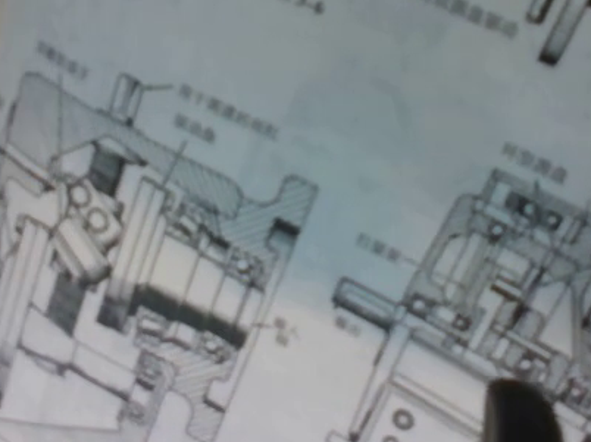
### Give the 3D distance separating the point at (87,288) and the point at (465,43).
Taking depth into account, the point at (87,288) and the point at (465,43) are 8.5 cm apart.

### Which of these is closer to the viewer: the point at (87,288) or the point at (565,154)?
Of the point at (87,288) and the point at (565,154), the shallower in depth is the point at (565,154).

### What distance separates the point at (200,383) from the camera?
From the lens, the point at (200,383) is about 16.6 cm away.

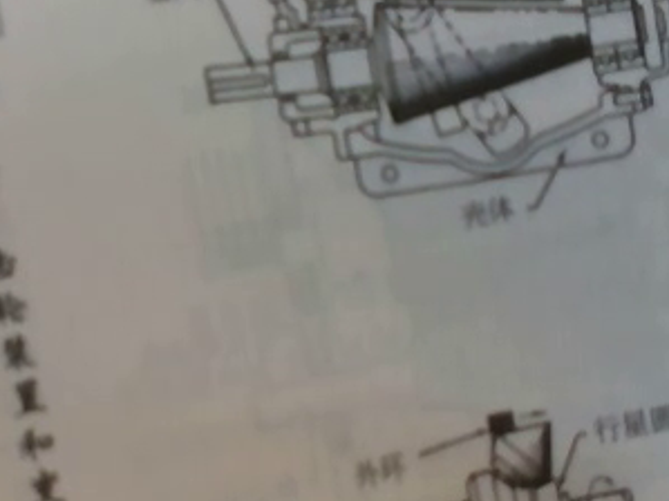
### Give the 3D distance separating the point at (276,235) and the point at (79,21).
Taking depth into account, the point at (276,235) and the point at (79,21) are 2.6 cm apart.

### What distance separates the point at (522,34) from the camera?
From the lens, the point at (522,34) is about 13.2 cm away.

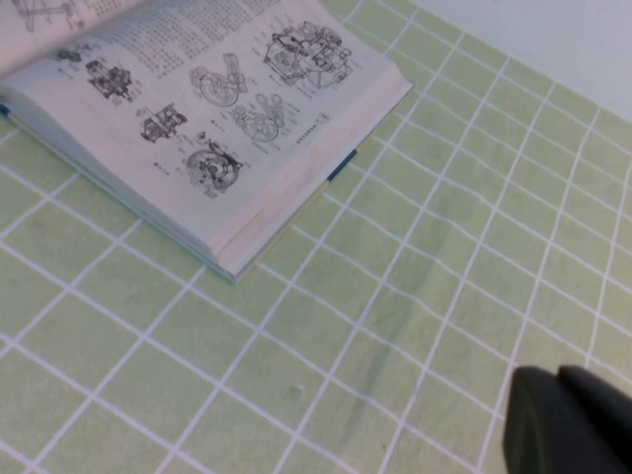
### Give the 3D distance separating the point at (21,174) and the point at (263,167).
Taking depth into account, the point at (21,174) and the point at (263,167) are 14.5 cm apart.

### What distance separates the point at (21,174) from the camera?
From the lens, the point at (21,174) is about 35.3 cm away.

